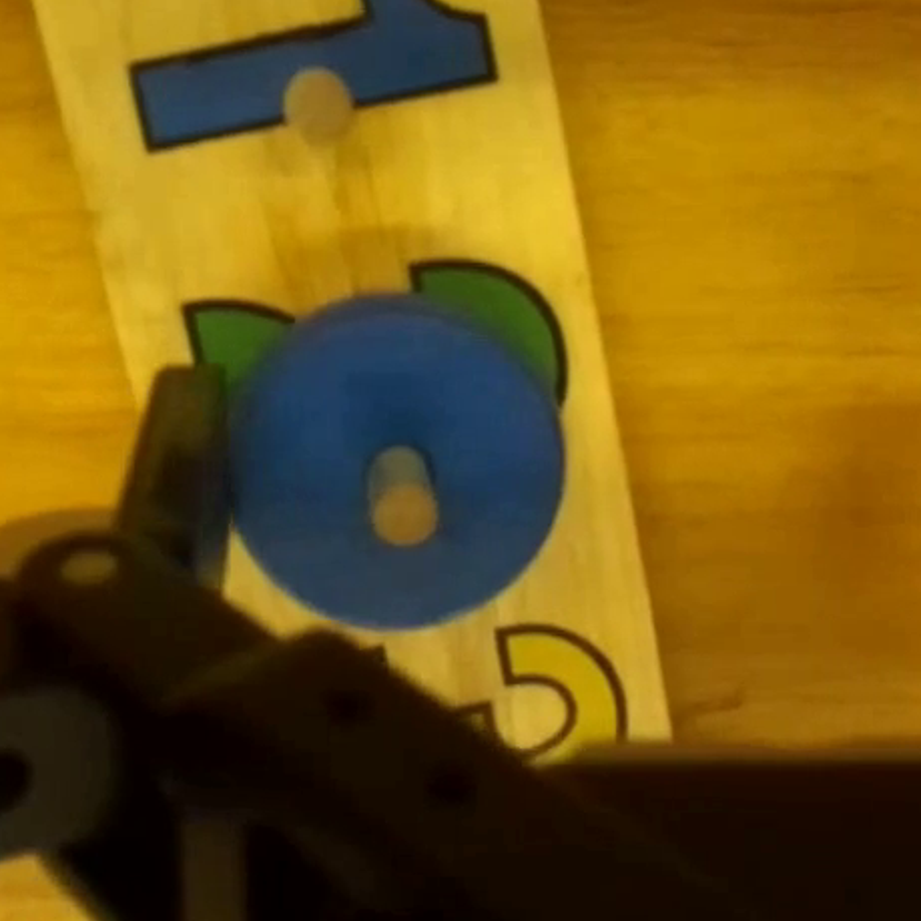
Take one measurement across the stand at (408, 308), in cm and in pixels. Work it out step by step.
Actual size: about 5.7 cm
Edge pixels: (125, 365), (591, 273)
Size in the image = sqrt((591 - 125)^2 + (365 - 273)^2) = 475 px
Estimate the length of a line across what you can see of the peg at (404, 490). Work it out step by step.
Actual size: about 1.0 cm
Edge pixels: (404, 448), (404, 546)
Size in the image = 546 - 448 = 98 px
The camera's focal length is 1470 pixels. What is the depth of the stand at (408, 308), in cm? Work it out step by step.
Depth = focal length * actual size / size in the image = 1470 * 5.7 / 475 = 17.6 cm
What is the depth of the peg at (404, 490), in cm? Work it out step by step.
Depth = focal length * actual size / size in the image = 1470 * 1.0 / 98 = 15.0 cm
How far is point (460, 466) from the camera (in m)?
0.156
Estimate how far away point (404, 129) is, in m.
0.173
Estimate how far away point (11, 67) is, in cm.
17.2
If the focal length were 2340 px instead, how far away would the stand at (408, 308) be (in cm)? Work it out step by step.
Depth = focal length * actual size / size in the image = 2340 * 5.7 / 475 = 28.1 cm
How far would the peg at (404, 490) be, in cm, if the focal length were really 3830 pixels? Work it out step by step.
Depth = focal length * actual size / size in the image = 3830 * 1.0 / 98 = 39.1 cm
